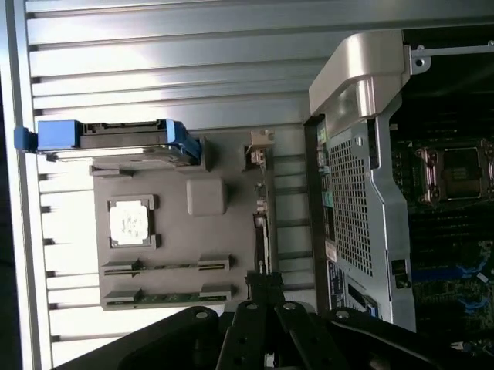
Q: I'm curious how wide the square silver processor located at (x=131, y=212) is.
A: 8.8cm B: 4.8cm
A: B
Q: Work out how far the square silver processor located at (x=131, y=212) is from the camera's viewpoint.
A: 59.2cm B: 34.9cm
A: B
